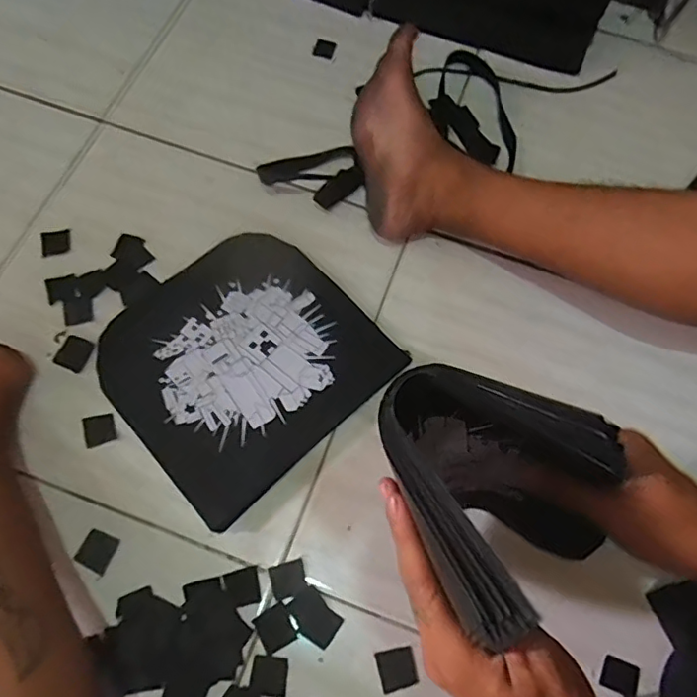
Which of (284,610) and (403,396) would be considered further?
(284,610)

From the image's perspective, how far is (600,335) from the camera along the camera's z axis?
1.962ft

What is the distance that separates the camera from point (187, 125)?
26.89 inches

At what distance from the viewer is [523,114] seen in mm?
691

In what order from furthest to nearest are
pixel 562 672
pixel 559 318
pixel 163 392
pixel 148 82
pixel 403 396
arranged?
1. pixel 148 82
2. pixel 559 318
3. pixel 163 392
4. pixel 403 396
5. pixel 562 672

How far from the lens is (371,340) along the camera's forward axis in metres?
0.583

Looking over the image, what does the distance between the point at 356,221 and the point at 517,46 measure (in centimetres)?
36.0

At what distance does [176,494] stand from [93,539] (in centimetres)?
8.2

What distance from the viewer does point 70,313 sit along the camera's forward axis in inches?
22.94

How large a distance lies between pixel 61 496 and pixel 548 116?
702 mm

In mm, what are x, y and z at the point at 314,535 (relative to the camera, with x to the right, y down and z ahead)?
(-32, 175, 516)

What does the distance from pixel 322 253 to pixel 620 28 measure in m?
0.549

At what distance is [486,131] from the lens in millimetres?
691

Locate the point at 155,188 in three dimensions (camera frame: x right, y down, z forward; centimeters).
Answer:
(-22.6, -18.7, 64.5)

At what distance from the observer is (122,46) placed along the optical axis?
72.4 cm

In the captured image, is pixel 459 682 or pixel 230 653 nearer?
pixel 459 682

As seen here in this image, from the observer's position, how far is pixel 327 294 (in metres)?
0.595

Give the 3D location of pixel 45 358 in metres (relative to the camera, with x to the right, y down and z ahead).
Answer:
(-0.309, 0.011, 0.563)

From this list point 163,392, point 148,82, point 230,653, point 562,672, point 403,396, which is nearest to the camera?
point 562,672

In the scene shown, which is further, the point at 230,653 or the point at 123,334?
the point at 123,334

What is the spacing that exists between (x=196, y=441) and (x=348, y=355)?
172mm

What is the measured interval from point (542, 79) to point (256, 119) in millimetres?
375

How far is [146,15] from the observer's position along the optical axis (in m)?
0.743
